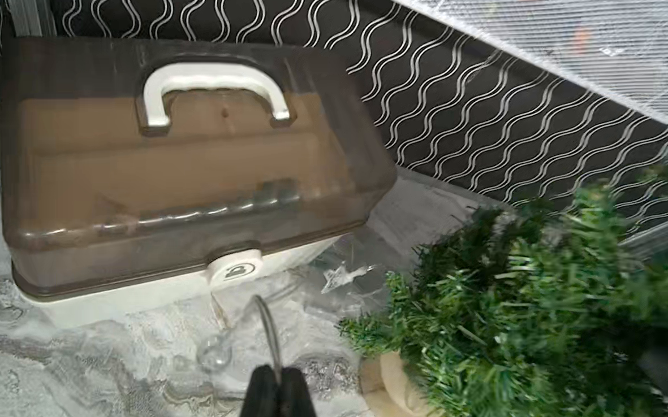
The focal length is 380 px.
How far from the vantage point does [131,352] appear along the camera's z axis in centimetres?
38.6

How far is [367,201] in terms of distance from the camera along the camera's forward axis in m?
0.373

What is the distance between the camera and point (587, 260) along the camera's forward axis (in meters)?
0.275

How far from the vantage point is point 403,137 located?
0.684 metres

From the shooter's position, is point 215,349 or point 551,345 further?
point 215,349

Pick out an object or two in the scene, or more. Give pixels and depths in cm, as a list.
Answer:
- case (182, 163): 27.0 cm
- white latch (235, 269): 32.9 cm

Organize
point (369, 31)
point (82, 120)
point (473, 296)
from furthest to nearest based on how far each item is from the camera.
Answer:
point (369, 31)
point (473, 296)
point (82, 120)

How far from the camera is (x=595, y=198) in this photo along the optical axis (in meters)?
0.272

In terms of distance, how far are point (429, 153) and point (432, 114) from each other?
90 millimetres

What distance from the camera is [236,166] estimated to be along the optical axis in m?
0.291

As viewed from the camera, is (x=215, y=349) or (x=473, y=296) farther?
(x=215, y=349)

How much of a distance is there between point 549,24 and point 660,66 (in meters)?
0.132

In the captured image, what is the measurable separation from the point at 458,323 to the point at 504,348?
0.110ft

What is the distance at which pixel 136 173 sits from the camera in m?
0.250

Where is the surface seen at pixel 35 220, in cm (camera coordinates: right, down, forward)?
(-18.1, 0.7, 20.8)

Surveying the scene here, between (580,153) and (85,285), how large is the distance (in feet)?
2.534

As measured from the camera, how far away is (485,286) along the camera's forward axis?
12.50 inches

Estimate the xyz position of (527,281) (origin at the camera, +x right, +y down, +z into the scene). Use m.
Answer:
(0.131, 0.046, 0.288)
